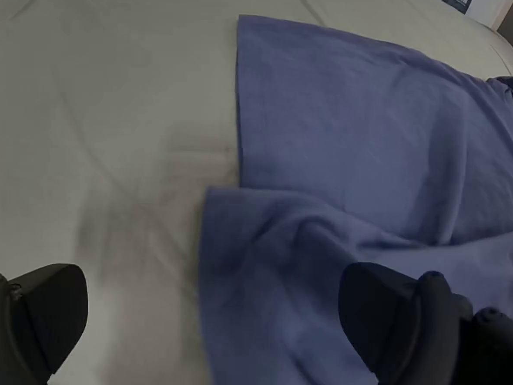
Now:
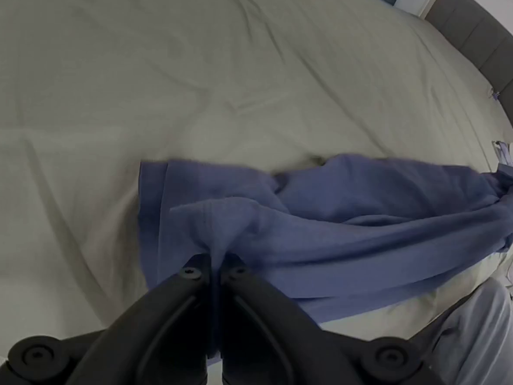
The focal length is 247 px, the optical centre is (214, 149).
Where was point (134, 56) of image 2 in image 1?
[144, 248]
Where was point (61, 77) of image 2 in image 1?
hidden
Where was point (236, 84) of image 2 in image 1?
hidden
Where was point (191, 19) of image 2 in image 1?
[255, 113]
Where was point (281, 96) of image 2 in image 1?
hidden
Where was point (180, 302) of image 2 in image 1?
on the gripper
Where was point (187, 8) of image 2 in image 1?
[245, 78]
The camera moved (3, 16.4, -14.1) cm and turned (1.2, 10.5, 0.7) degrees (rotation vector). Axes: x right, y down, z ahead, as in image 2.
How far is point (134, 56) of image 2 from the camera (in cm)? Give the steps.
Match in image 1: (144, 248)
Lens distortion: too large to triangulate
Depth by eye ≈ 25.8 cm
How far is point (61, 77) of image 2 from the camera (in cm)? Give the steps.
Match in image 1: hidden, so can't triangulate
Depth by eye ≈ 22.4 cm
